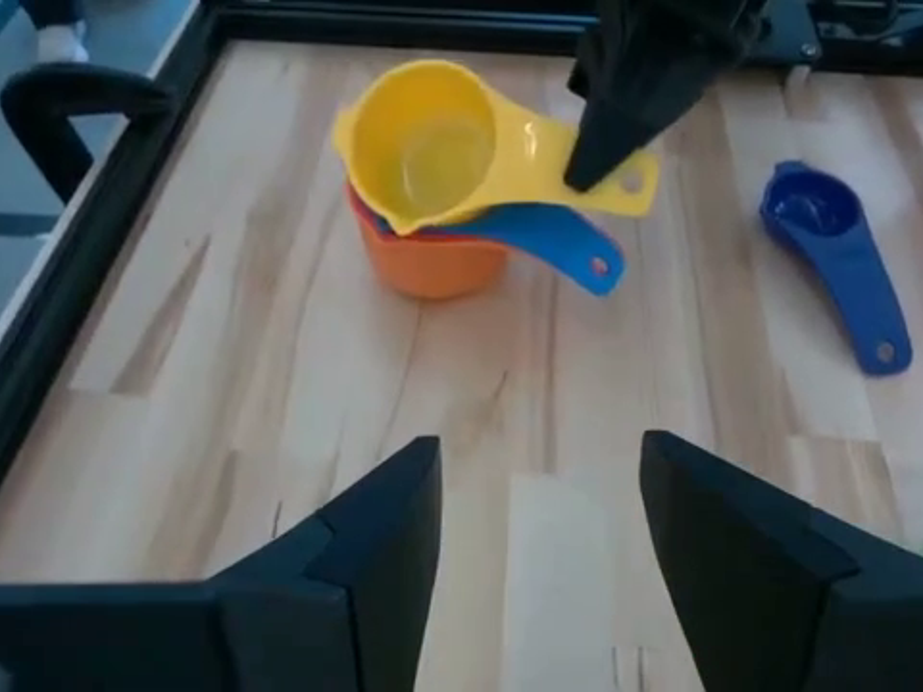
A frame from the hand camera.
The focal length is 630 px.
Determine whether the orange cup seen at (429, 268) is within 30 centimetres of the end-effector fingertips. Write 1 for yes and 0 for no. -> 1
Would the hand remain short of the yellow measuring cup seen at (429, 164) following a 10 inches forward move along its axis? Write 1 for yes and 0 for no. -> 0
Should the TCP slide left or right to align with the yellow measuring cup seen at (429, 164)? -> Left, I think.
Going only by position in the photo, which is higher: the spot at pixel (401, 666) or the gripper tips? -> In the photo, the gripper tips appear higher than the spot at pixel (401, 666).
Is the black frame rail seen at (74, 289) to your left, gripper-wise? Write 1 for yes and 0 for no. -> 1
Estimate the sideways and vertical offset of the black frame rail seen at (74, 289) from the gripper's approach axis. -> Aligning the claw with the black frame rail seen at (74, 289) in the gripper's own frame takes 22.4 centimetres left and 2.3 centimetres down.
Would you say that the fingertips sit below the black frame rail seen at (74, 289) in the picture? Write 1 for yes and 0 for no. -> 1.
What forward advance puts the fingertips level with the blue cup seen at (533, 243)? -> 18.8 centimetres ahead.
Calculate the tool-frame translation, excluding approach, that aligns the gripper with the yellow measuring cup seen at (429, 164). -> Move the gripper 3.7 centimetres left and 3.8 centimetres up.
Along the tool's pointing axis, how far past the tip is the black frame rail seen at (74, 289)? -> 21.7 centimetres forward.
